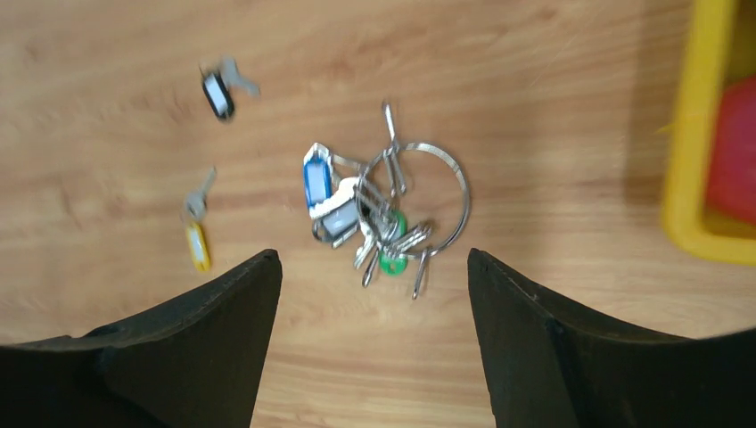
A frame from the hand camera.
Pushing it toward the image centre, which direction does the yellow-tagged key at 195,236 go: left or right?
right
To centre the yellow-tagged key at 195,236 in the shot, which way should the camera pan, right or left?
left
